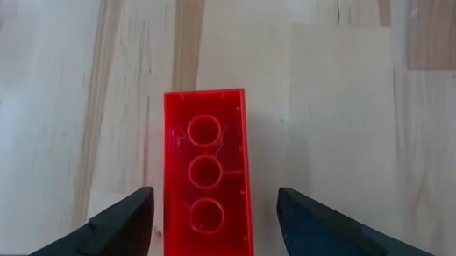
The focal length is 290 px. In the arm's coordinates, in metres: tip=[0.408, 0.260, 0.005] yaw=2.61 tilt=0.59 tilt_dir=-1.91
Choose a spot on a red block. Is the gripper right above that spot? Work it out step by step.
Red block: pixel (206, 185)
Spot straight below the gripper: (221, 202)
Offset right in the picture ≈ -0.005 m
Offset up in the picture ≈ 0.006 m
Picture right, in the arm's axes = (cos(yaw), sin(yaw)) = (cos(2.61), sin(2.61)) = (-0.862, 0.507)
Picture up, in the arm's axes = (-sin(yaw), cos(yaw)) = (-0.507, -0.862)
Move = offset right × picture right + offset up × picture up = -0.005 × (-0.862, 0.507) + 0.006 × (-0.507, -0.862) = (0.001, -0.008) m
Target = tip + move = (0.408, 0.260) + (0.001, -0.008) = (0.409, 0.252) m
Distance to move = √(0.001² + (-0.008)²) = 0.008 m
Lined up (within 0.02 m)? 0.008 < 0.02, so yes
